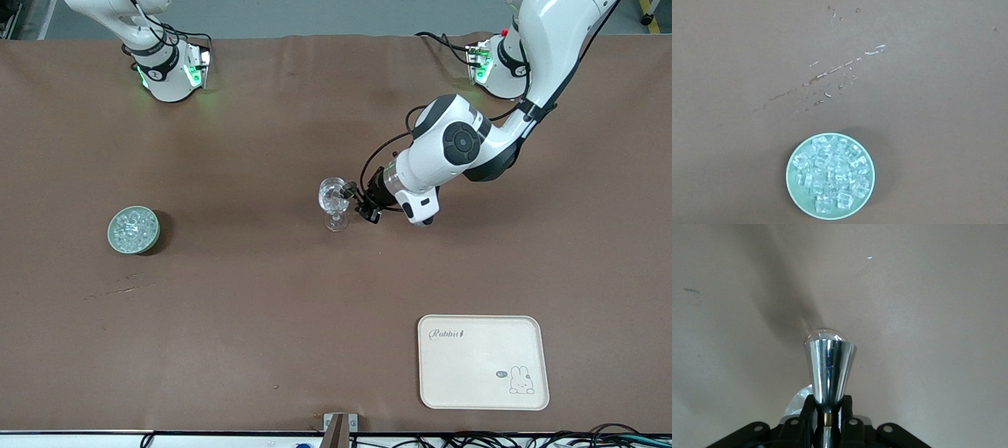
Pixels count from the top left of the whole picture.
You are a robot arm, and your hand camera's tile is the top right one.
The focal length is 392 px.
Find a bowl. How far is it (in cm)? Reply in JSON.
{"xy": [831, 173], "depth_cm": 61.3}
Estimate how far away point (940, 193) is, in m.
0.649
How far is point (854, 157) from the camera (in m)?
0.610
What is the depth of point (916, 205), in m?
0.651
